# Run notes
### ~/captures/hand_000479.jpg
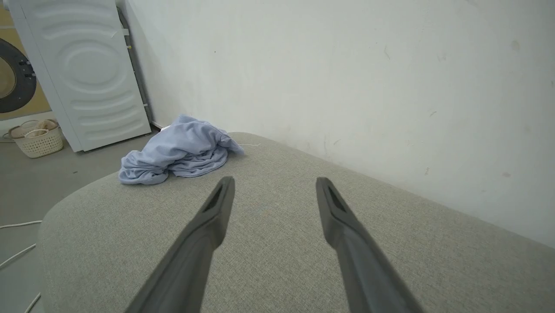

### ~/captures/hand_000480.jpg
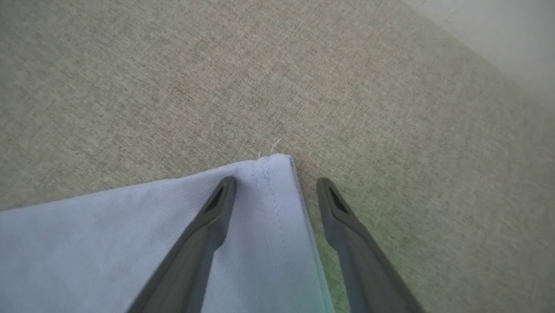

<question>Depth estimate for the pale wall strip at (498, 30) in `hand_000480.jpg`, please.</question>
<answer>20.2 cm.</answer>
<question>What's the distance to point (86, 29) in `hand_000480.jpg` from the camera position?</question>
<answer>11.0 cm.</answer>
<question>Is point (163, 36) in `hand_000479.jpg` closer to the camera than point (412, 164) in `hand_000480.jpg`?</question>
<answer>No.</answer>
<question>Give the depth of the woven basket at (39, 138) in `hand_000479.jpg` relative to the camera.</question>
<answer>123.3 cm.</answer>
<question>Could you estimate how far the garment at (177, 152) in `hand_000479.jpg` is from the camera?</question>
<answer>39.3 cm.</answer>
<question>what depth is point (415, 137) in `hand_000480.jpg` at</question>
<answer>12.4 cm.</answer>
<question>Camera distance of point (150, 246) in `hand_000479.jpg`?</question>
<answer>27.8 cm.</answer>
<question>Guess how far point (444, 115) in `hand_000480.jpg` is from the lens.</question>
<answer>13.1 cm.</answer>
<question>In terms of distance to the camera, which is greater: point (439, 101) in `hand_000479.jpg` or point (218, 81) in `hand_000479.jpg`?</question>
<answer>Point (218, 81) in `hand_000479.jpg`.</answer>
